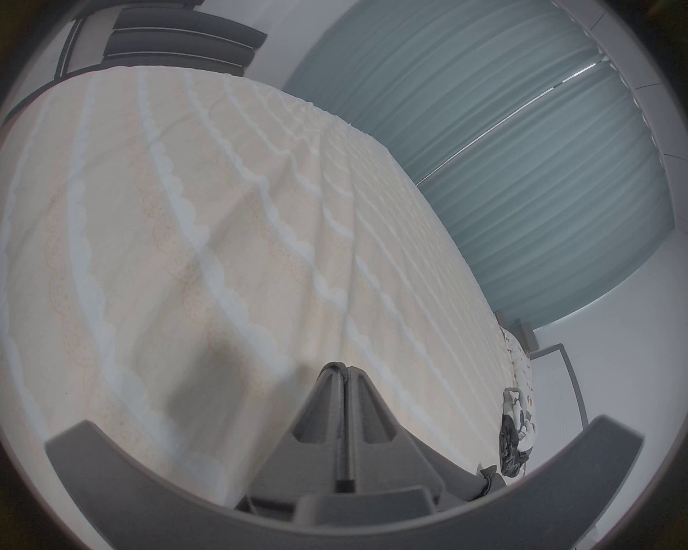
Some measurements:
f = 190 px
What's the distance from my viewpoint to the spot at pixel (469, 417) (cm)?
around 25.0 cm
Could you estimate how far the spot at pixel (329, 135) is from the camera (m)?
around 0.390 m
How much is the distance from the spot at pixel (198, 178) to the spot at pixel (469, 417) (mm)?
around 518 mm
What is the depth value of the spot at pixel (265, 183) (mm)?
around 163 mm
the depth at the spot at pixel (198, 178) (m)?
around 0.122 m
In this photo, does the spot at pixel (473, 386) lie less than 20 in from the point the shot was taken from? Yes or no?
yes
